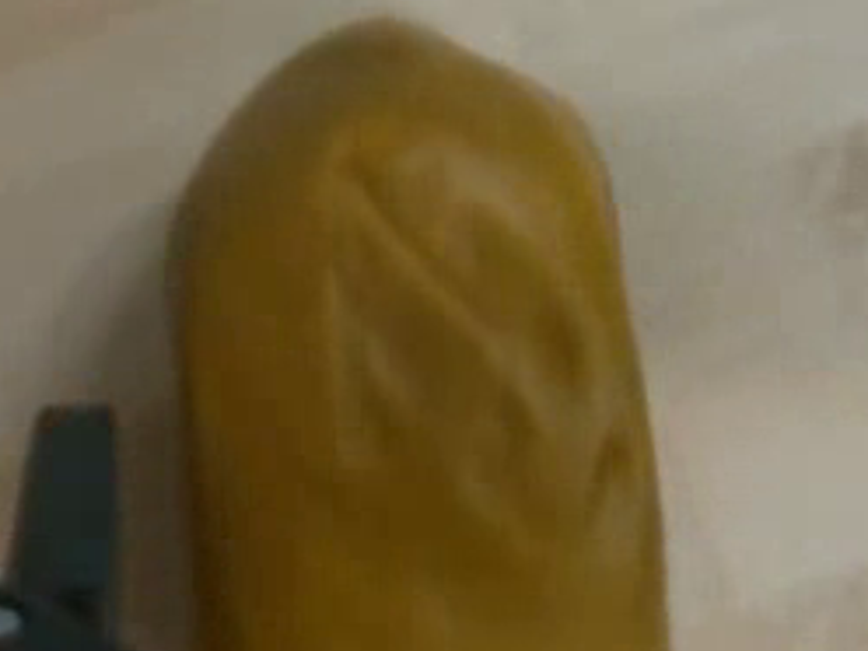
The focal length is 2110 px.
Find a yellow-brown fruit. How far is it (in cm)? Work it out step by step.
Position in the image: (425, 519)
Opposite edges: (190, 436), (640, 397)
Size in the image = √((640 − 190)² + (436 − 397)²) = 452 px
Real size ≈ 4.5 cm
Distance from the camera = focal length × real size ÷ size in the image = 2110 × 4.5 ÷ 452 = 21.0 cm
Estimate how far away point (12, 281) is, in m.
0.271
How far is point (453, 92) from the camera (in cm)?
22.6
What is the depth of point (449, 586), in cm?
20.3
